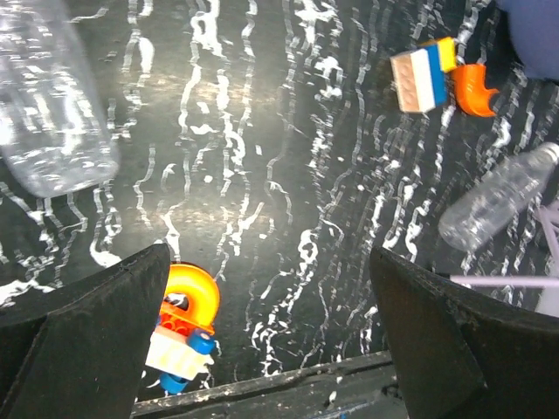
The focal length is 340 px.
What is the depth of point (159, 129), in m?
0.309
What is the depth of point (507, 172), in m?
0.484
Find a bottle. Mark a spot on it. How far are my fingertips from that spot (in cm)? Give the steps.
Where the fingertips would meet: pixel (268, 254), depth ≈ 14.9 cm
Bottle: pixel (505, 191), depth ≈ 46.1 cm
Forward = object depth - fingertip depth = 46.1 - 14.9 = 31.2 cm
Right of the fingertips ≈ 31.8 cm
Down from the fingertips ≈ -4.7 cm
Total distance = √(forward² + right² + down²) = √(31.2² + 31.8² + (-4.7)²) = 44.8 cm
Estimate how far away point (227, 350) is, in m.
0.408
